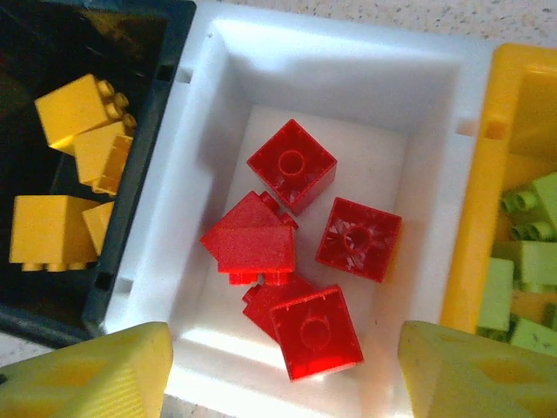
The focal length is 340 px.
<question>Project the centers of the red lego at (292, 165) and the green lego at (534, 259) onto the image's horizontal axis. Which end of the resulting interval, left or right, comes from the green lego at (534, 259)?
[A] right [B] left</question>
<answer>A</answer>
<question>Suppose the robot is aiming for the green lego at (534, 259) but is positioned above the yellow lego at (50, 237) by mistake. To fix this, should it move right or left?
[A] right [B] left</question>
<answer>A</answer>
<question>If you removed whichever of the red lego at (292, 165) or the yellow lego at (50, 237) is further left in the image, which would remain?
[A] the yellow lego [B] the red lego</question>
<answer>B</answer>
